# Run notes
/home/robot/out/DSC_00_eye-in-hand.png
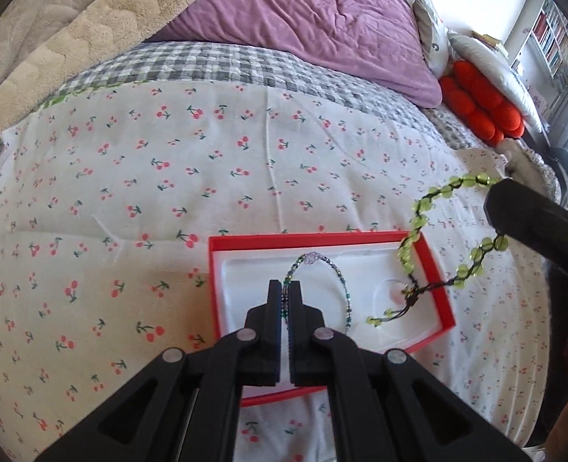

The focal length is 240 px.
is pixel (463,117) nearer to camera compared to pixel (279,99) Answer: No.
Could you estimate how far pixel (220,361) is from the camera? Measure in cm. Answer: 6.4 cm.
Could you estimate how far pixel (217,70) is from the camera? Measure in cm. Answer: 24.5 cm.
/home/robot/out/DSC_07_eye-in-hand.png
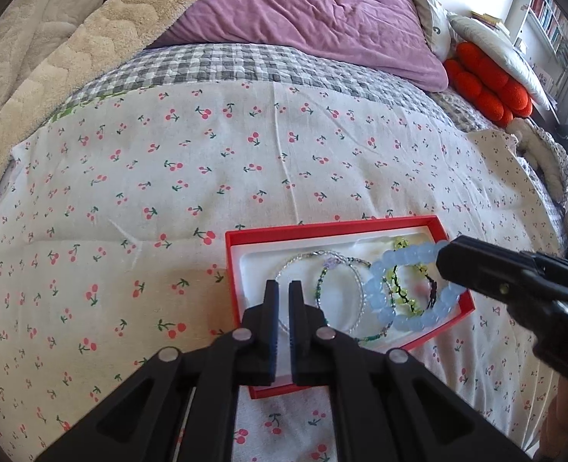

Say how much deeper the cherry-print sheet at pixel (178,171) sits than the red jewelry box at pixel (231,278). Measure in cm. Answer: 7.8 cm.
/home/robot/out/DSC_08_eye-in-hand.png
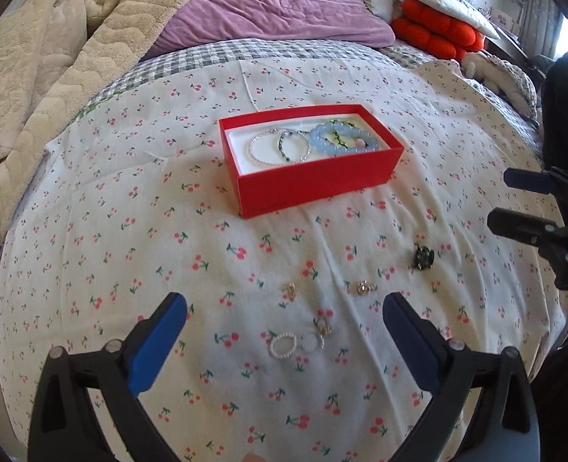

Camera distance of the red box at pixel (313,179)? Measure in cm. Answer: 20.8 cm.
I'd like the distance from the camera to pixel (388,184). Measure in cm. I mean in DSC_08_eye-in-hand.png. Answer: 25.9 cm.
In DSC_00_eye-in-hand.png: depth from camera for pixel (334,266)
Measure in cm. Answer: 16.1 cm.
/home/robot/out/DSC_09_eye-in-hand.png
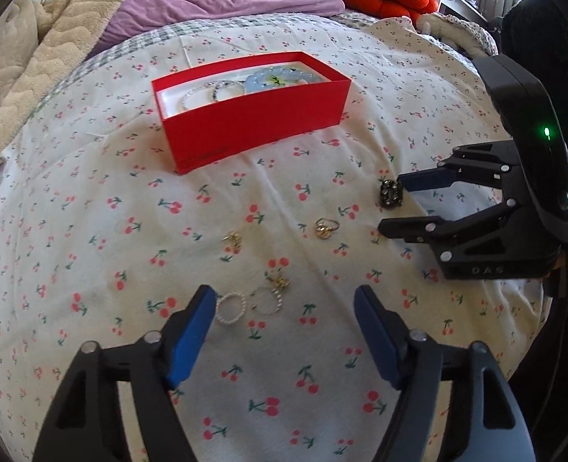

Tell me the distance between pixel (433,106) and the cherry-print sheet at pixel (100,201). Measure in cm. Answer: 43.9 cm.
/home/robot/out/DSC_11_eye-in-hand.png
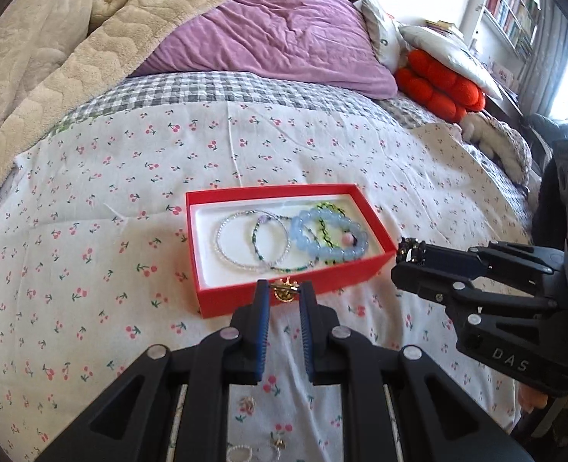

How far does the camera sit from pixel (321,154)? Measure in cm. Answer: 35.1 cm.
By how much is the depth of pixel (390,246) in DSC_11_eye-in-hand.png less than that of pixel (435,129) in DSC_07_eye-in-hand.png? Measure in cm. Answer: 10.8 cm.
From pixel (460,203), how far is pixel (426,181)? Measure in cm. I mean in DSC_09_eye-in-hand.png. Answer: 5.8 cm.
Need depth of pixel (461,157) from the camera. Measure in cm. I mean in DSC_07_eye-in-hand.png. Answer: 32.4 cm.
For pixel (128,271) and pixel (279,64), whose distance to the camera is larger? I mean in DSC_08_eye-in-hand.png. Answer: Pixel (279,64).
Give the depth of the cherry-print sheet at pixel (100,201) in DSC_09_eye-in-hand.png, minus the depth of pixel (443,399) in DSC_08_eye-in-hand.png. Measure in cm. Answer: 11.4 cm.
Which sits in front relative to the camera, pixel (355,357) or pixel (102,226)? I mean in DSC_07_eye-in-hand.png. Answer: Pixel (355,357).
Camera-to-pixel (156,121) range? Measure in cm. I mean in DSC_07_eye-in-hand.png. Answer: 21.0 cm.
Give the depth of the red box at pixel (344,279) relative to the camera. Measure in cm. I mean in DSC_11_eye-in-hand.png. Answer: 20.5 cm.
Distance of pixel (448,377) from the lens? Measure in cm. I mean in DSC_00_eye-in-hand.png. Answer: 15.9 cm.
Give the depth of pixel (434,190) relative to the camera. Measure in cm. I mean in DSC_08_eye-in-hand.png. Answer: 24.1 cm.
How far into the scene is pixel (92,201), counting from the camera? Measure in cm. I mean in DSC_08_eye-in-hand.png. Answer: 22.0 cm.
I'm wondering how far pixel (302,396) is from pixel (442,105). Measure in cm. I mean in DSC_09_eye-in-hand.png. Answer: 43.2 cm.
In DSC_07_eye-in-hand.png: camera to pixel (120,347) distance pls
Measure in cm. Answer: 12.0 cm.
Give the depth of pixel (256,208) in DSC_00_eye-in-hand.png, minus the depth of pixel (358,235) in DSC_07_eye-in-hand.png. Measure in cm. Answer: 3.9 cm.
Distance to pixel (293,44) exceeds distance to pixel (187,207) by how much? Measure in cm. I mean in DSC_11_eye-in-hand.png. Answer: 30.2 cm.
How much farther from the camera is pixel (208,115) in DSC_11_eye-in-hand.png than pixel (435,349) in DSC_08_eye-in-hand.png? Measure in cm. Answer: 24.4 cm.
